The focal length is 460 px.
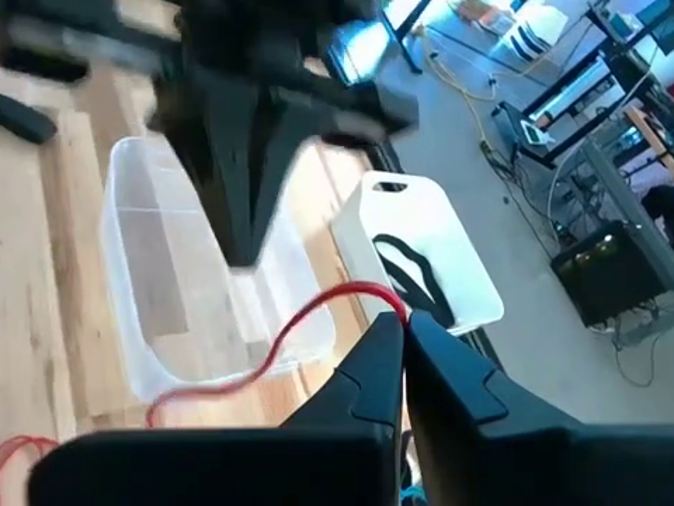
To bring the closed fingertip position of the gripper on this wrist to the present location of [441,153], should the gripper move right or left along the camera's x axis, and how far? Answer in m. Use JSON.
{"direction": "right", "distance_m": 0.646}

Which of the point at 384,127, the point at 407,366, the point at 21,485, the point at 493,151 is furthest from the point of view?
the point at 493,151

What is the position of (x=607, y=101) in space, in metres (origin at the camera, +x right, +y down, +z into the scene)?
(2.284, -1.277, 3.703)

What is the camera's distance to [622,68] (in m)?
2.88

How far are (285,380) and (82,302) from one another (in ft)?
0.56

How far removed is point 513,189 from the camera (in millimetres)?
3178

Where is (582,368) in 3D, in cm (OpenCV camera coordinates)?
(134.0, 63.3, 239.8)

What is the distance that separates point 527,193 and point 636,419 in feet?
5.38

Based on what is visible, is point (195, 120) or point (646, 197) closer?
point (195, 120)

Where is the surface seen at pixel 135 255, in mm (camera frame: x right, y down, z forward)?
(-168, 2, 391)

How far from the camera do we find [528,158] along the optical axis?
3560 millimetres

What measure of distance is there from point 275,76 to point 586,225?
3398mm

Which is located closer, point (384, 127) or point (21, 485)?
point (384, 127)

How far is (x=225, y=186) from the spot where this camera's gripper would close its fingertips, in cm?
11.4

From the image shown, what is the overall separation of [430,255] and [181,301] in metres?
0.32

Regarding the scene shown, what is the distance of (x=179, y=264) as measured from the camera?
40.8 cm

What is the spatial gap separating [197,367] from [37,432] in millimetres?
109

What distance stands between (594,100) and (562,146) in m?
0.89

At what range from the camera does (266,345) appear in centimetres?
41.3

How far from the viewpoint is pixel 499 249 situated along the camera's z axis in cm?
260.4

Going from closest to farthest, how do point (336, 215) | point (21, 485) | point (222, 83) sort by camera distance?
point (222, 83)
point (21, 485)
point (336, 215)

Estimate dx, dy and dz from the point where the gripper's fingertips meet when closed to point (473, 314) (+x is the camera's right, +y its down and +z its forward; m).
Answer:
(0.147, 0.054, 0.428)

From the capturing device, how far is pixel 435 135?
9.652ft

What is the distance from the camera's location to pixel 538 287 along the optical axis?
2.61 metres

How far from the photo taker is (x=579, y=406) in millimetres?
2193

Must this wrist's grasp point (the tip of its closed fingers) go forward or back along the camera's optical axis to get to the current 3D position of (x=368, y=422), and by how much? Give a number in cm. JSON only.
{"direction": "back", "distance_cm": 5.1}

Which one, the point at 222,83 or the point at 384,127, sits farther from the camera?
the point at 384,127
